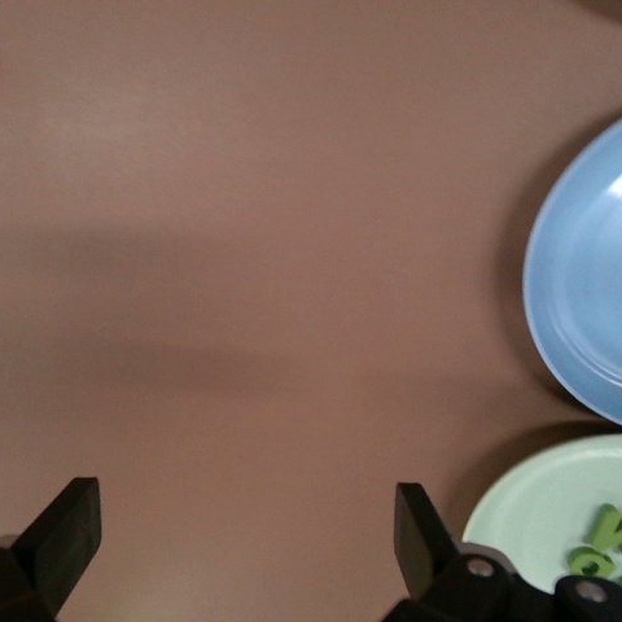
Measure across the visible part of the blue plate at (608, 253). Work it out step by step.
Real span ≈ 16.5 cm
Opposite edges: (607, 130), (607, 417)
Span in the image = 417 - 130 = 287 px
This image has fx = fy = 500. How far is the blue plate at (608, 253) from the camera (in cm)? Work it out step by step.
Distance = focal length * real span / span in the image = 500 * 16.5 / 287 = 28.7 cm
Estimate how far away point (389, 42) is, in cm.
29.7
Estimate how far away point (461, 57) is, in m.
0.29
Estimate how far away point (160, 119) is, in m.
0.34
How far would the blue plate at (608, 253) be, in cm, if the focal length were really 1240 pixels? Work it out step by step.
Distance = focal length * real span / span in the image = 1240 * 16.5 / 287 = 71.3 cm
